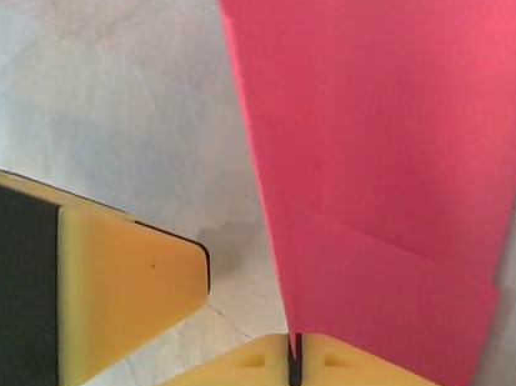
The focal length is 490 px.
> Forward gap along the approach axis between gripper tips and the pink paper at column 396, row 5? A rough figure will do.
Approx. 0.06 meters.
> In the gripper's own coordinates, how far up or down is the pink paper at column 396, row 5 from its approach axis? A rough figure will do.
Up by 0.06 meters.
